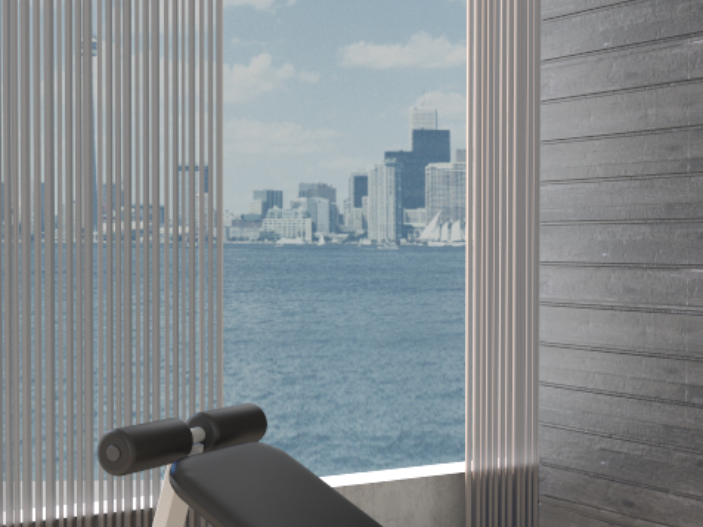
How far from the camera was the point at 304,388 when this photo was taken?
109 feet

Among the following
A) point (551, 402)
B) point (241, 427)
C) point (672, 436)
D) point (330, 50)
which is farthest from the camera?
point (330, 50)

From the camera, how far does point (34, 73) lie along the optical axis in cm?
375

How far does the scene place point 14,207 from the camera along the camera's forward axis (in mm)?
3723

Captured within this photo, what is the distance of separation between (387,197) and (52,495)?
97.2 ft

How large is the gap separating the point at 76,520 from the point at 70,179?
1006mm

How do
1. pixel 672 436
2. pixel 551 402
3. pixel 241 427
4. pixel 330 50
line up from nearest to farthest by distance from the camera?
1. pixel 241 427
2. pixel 672 436
3. pixel 551 402
4. pixel 330 50

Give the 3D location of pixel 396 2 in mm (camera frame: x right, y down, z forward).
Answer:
(1150, -6617, 33234)

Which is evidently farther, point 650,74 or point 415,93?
point 415,93

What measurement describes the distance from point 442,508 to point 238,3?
29.7 meters

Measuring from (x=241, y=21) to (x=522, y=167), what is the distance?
1154 inches

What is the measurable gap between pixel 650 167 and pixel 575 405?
0.78m

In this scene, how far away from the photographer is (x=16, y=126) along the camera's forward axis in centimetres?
375

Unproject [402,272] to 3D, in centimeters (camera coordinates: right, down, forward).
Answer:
(130, 23, 3332)

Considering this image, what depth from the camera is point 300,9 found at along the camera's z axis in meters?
33.2

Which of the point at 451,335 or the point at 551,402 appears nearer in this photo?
the point at 551,402

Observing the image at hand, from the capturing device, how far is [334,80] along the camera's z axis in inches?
1309

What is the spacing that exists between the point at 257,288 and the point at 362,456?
16.6 feet

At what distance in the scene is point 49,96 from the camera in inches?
148

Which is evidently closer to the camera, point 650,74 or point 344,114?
point 650,74

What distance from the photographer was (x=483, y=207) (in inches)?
179

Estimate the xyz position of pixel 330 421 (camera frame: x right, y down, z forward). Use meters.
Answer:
(-0.54, 4.02, 33.35)

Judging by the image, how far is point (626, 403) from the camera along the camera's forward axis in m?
3.76
